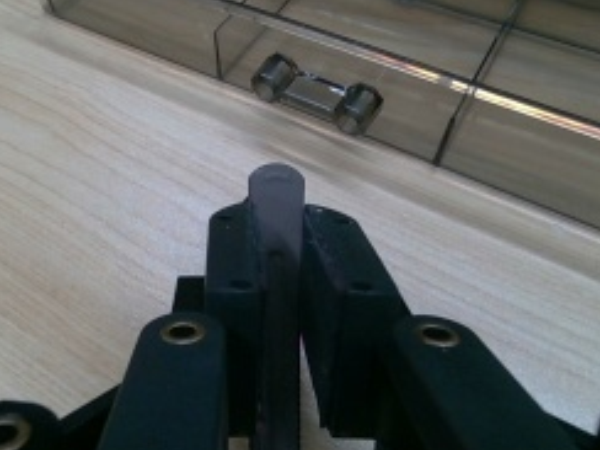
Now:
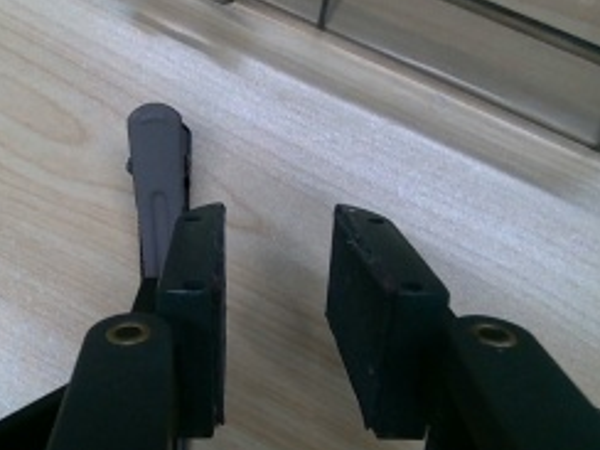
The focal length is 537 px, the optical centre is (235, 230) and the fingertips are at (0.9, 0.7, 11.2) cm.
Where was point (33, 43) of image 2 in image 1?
[173, 163]
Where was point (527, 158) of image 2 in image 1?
out of view
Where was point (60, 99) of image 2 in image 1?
[193, 209]
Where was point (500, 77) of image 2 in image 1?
out of view
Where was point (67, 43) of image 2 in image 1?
[204, 165]
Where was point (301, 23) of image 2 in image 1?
[416, 159]
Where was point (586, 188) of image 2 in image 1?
out of view
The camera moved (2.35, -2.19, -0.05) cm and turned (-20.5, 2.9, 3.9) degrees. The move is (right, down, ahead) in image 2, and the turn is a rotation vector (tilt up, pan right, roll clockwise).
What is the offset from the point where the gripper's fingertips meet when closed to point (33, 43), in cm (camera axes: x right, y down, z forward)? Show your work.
Match in image 1: (173, 163)
Lens distortion: small
Without the rotation = (173, 163) rotated by (20.5, -2.9, -3.9) degrees = (124, -46)
Disparity in x = 124 - 33 = 91 px
Pixels from centre = 124 - 235 = -111 px
Depth = (focal length · move right - pixels from centre · move ahead) / disparity = (537 · 2.35 - (-111) · (-0.05)) / 91 = (1261.95 - 5.55) / 91 = 1256.4 / 91 = 13.8 cm
Right of the camera = (x - centre x) · depth / focal length = (33 - 235) · 13.8 / 537 = -5.2 cm
Down from the camera = (y - centre y) · depth / focal length = (43 - 230) · 13.8 / 537 = -4.8 cm
Offset = (right, down, depth) - fingertips = (-5.2, -4.8, 13.8) - (0.9, 0.7, 11.2) = (-6.1, -5.5, 2.6) cm
Between the fingers? no
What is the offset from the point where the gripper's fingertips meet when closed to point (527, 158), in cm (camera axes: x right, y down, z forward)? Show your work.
Match in image 1: out of view, so can't triangulate
Depth by eye ≈ 12.6 cm
Right of the camera = (x - centre x) · depth / focal length = (527 - 235) · 12.6 / 537 = 6.9 cm
Down from the camera = (y - centre y) · depth / focal length = (158 - 230) · 12.6 / 537 = -1.7 cm
Offset = (right, down, depth) - fingertips = (6.9, -1.7, 12.6) - (0.9, 0.7, 11.2) = (6.0, -2.4, 1.4) cm
Between the fingers? no
